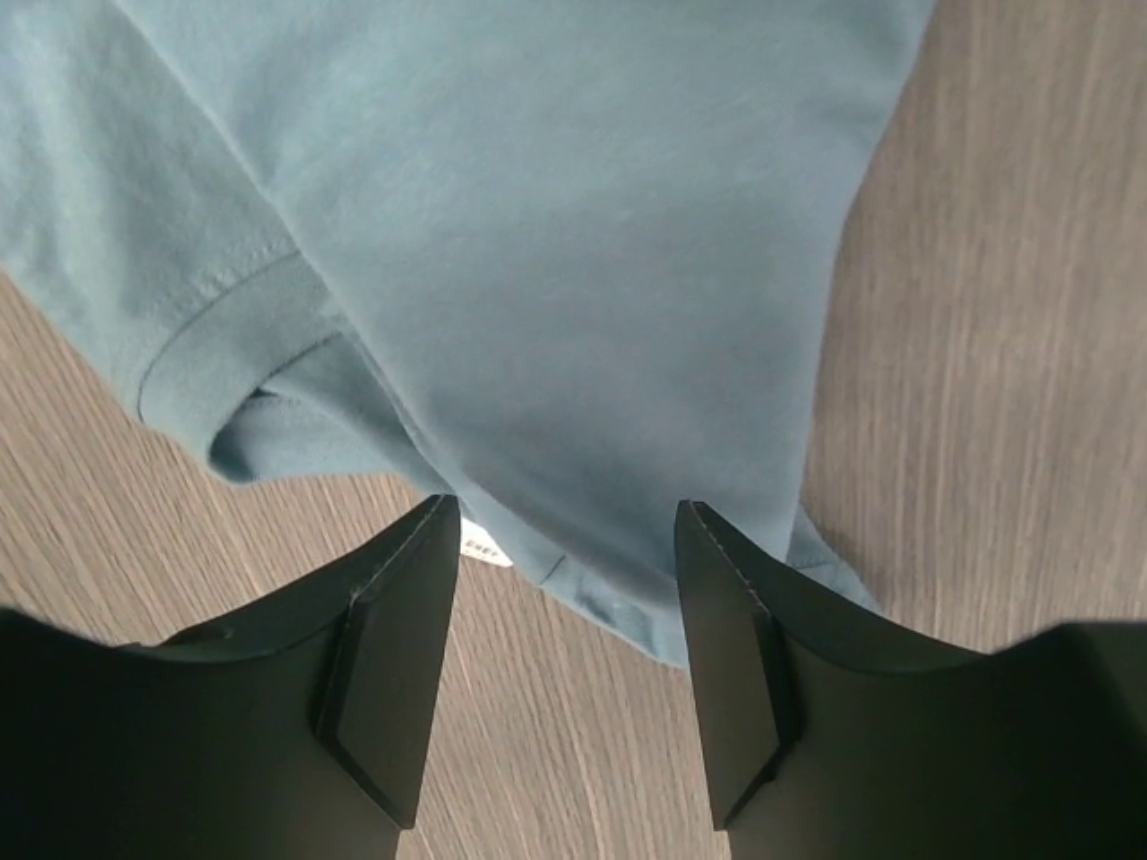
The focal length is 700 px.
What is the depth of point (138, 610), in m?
0.212
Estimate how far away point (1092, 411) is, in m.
0.192
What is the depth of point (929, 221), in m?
0.167
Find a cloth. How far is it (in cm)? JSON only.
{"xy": [499, 251], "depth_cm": 14.5}
